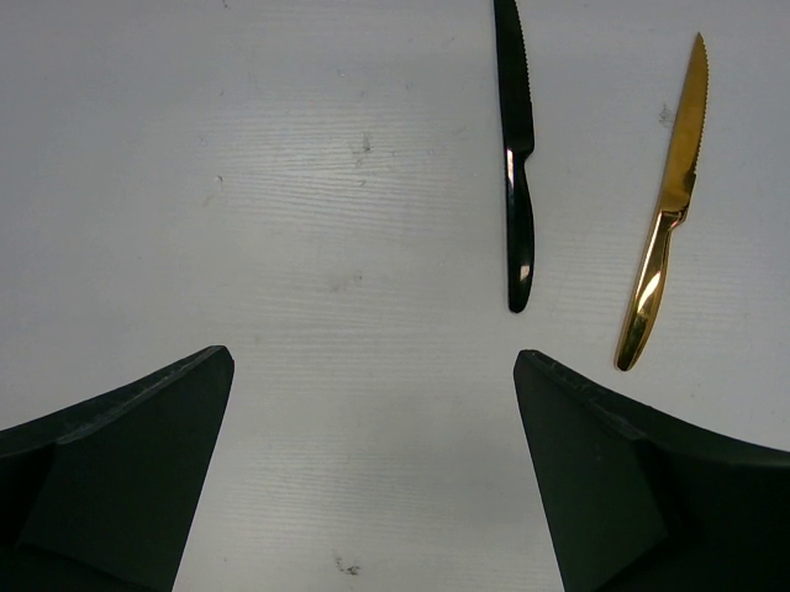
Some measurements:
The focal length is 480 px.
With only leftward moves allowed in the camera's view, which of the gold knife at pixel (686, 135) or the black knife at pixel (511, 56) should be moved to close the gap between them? the gold knife
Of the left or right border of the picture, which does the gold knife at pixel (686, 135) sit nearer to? right
